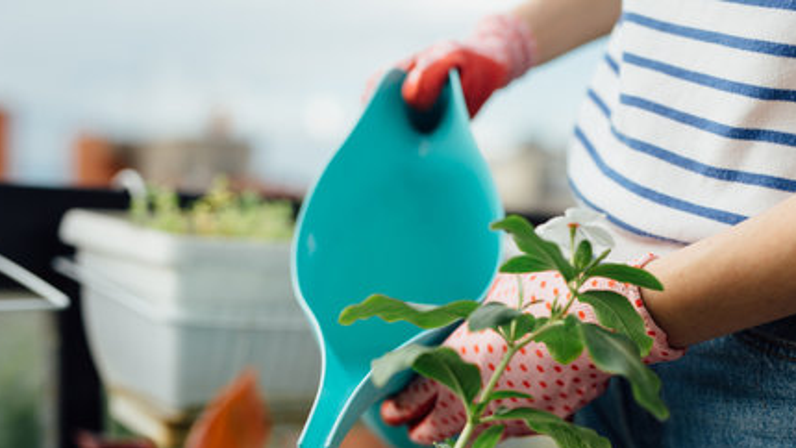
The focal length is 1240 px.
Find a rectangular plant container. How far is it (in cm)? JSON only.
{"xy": [187, 313], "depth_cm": 144.4}
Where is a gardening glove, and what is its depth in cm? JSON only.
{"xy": [524, 367], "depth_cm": 87.7}
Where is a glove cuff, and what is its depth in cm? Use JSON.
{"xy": [652, 324], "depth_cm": 83.1}
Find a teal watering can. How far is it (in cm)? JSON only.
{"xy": [387, 248], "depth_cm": 98.6}
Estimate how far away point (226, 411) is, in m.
0.544
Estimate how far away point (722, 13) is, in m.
0.884
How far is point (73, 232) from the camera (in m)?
1.522
